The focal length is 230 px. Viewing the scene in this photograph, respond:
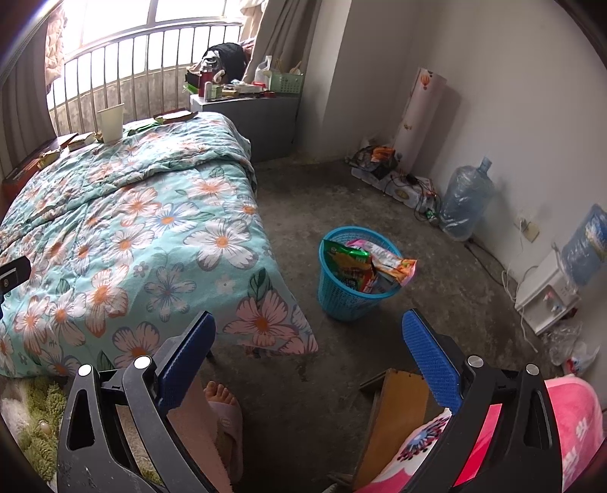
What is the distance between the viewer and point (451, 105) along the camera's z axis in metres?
1.021

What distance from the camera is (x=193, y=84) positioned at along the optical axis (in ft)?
4.133

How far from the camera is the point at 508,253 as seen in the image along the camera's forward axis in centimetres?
102.4

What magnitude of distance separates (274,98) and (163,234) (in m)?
1.135

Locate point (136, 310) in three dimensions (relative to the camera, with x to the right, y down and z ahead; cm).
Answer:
(-15.5, 5.3, 16.3)

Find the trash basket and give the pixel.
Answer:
(351, 288)

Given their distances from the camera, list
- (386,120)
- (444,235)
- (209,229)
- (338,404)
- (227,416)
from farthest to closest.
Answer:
(386,120)
(444,235)
(338,404)
(227,416)
(209,229)

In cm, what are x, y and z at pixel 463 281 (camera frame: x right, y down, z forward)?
(72.3, 14.8, 93.4)

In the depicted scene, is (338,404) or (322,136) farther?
(322,136)

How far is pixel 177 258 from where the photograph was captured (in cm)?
19.7

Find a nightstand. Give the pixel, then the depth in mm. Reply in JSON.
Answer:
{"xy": [247, 113], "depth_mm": 1017}

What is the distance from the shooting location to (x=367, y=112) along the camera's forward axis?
4.289 ft

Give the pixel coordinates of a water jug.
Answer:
[464, 200]

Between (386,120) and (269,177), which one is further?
(386,120)

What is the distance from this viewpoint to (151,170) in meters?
0.282

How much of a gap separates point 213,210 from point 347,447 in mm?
641

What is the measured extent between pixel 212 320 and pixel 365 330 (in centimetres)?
67.8

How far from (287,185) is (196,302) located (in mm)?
1048

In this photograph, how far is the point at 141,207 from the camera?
0.799 feet

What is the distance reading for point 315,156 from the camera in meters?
1.377
